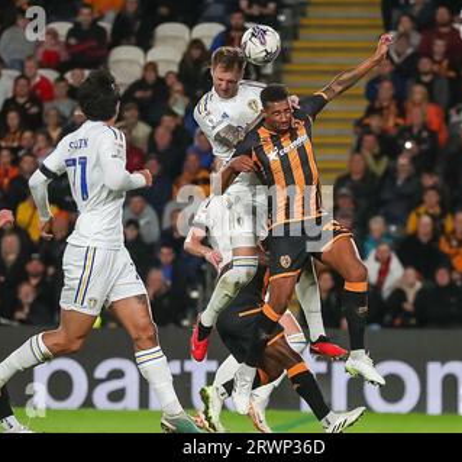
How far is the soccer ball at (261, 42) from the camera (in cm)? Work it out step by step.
Endpoints: (261, 24), (261, 65)
Actual size ~ 31.2 cm
Apparent size = 65 - 24 = 41 px
Focal length ~ 1720 px
Depth = focal length * actual size / apparent size = 1720 * 31.2 / 41 = 1308.9 cm
